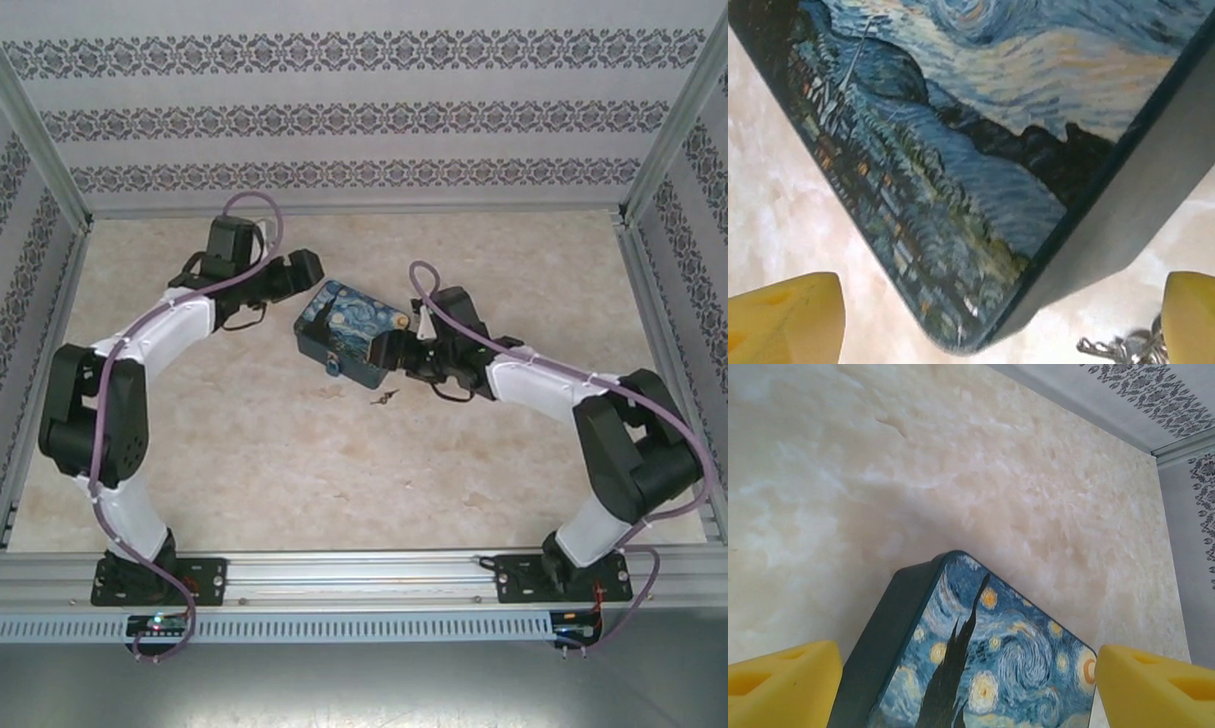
The alignment correction needed for the key @ <1128, 350> in the gripper's own frame is 1.6 inches to the right and 2.7 inches down.
The approach depth from the fingertips to the key @ <1128, 350> is about 1.6 inches.
